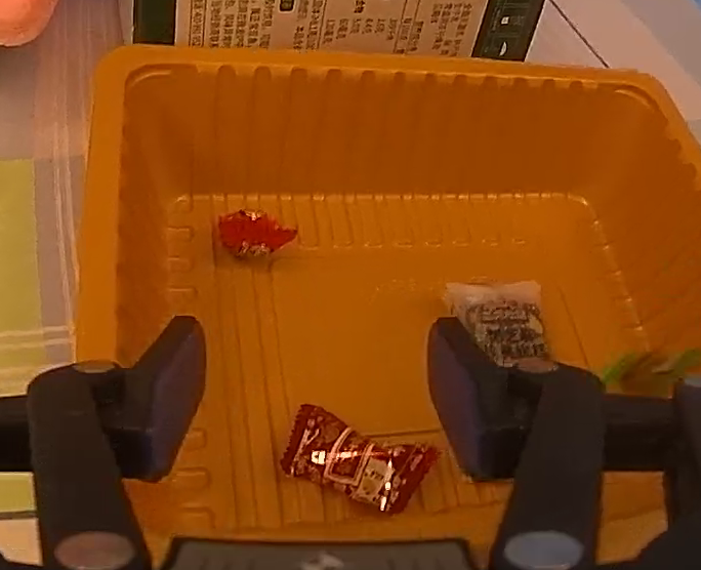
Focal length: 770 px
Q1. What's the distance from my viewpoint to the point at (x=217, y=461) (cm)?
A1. roughly 27.1 cm

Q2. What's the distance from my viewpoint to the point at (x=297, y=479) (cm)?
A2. roughly 27.2 cm

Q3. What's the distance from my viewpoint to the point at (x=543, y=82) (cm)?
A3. roughly 34.1 cm

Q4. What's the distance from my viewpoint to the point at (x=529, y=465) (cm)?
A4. roughly 8.1 cm

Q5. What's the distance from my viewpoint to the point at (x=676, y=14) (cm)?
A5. roughly 55.8 cm

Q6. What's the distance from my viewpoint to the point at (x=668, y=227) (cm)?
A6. roughly 33.6 cm

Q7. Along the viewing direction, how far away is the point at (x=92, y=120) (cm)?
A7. roughly 27.3 cm

